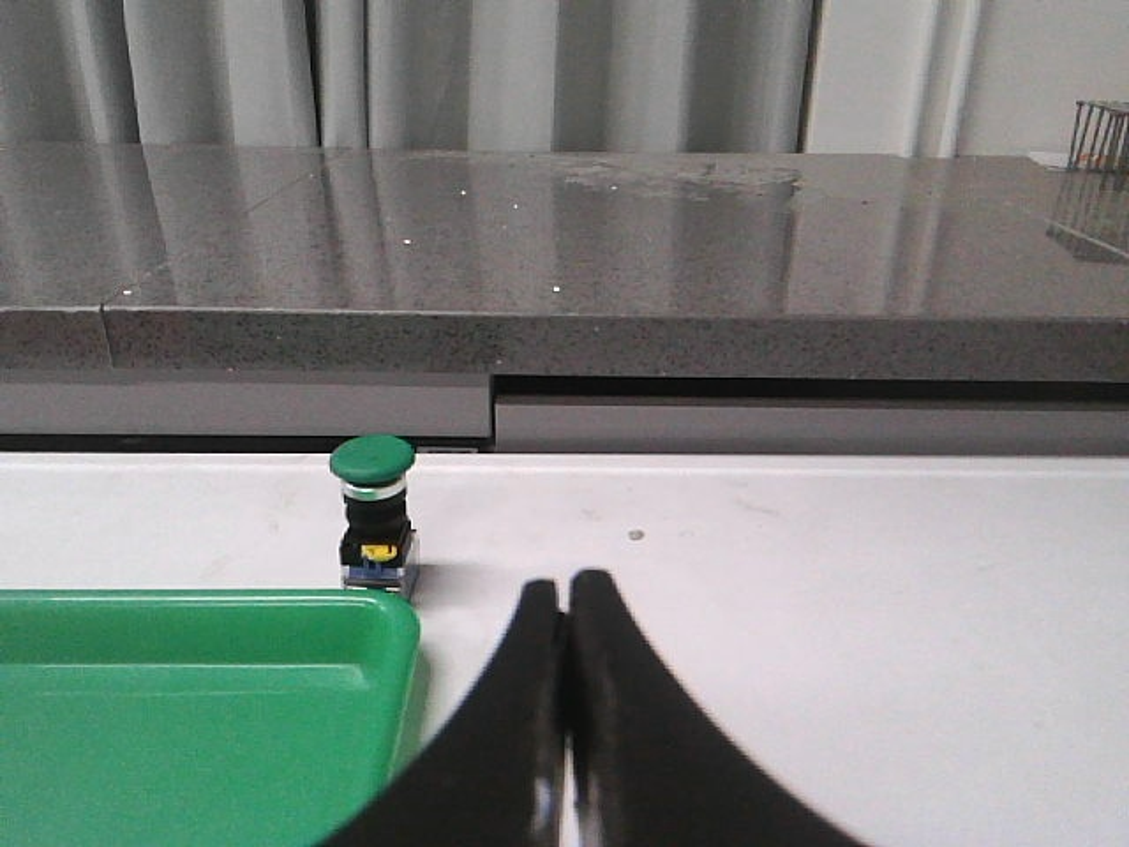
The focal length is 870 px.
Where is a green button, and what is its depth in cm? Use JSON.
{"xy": [371, 459], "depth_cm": 39.7}
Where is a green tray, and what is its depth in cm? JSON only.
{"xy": [170, 715], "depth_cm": 35.8}
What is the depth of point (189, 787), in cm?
32.5
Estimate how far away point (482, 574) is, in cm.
44.7
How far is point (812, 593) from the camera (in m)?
0.434
